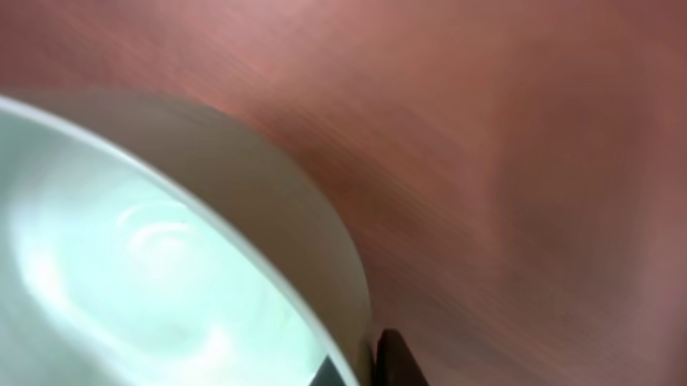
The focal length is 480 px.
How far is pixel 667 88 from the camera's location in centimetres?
16.3

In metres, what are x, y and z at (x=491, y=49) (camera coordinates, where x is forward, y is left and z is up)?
(0.167, -0.053, 0.052)

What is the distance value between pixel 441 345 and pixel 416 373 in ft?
0.477

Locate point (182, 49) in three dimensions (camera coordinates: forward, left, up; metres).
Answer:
(0.182, 0.060, 0.054)

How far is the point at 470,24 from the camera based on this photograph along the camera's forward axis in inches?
6.51

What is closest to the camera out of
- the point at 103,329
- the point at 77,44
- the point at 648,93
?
the point at 103,329

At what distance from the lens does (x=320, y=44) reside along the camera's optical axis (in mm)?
175

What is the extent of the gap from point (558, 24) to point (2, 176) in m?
0.168

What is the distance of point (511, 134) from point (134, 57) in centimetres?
14.6

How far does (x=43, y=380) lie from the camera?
117mm

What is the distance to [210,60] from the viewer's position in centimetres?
18.2

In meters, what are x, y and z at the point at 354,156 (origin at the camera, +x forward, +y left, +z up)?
(0.187, -0.005, 0.014)

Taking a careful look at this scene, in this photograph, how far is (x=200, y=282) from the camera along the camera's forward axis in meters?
0.116

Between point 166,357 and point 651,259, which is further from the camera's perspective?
point 651,259

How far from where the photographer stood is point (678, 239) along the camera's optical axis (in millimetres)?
180

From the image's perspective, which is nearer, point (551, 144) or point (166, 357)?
point (166, 357)

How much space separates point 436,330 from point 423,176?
70mm

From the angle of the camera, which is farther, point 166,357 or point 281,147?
point 281,147

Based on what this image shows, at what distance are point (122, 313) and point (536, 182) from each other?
0.146 m

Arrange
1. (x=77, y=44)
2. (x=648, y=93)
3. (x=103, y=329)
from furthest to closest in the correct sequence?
(x=77, y=44) → (x=648, y=93) → (x=103, y=329)

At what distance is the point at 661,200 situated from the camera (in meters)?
0.176

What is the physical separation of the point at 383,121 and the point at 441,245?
0.056 metres

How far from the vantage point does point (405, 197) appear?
0.621 feet
